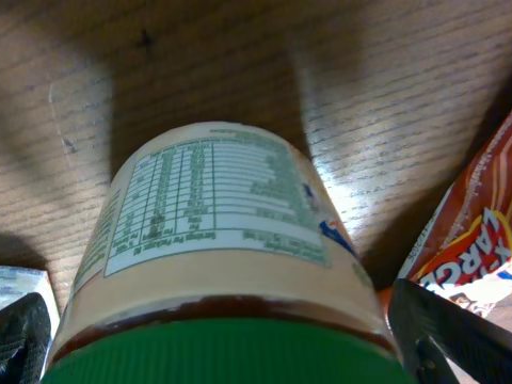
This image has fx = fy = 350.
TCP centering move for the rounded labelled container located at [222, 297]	2 millimeters right, 36 millimeters up
